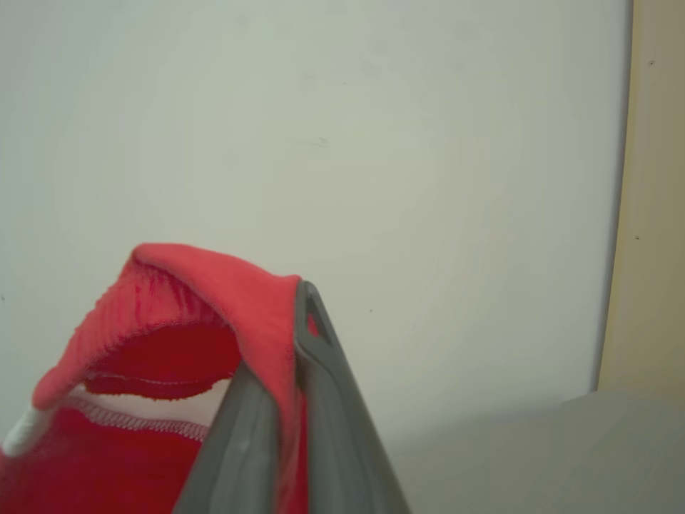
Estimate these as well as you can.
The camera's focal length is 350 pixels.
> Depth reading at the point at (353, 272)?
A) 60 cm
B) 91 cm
A
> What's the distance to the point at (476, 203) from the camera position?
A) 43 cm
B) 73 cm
B
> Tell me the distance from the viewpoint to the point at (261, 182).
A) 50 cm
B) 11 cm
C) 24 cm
A
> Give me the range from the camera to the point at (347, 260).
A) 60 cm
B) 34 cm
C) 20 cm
A
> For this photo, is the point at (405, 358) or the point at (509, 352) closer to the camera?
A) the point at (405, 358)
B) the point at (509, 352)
A
